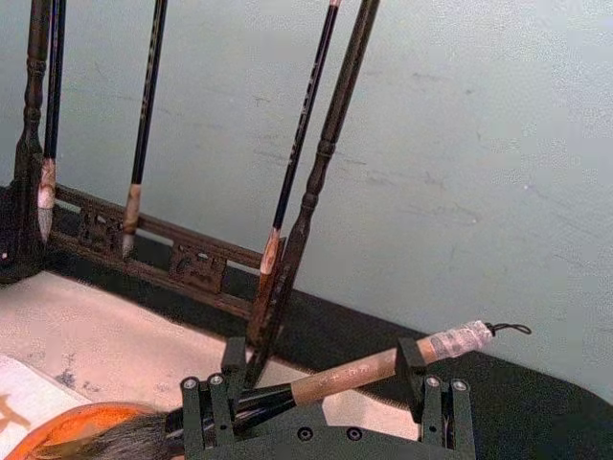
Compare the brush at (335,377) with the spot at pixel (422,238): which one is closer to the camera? The brush at (335,377) is closest.
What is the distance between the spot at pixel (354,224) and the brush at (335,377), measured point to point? roughly 27.4 centimeters
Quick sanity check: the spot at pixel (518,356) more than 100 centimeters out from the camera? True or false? False
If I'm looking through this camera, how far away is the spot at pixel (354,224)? About 46.4 centimeters.
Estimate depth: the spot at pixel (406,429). The camera is 31.1 centimeters from the spot at pixel (406,429).
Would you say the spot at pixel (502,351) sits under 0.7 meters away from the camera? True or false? True
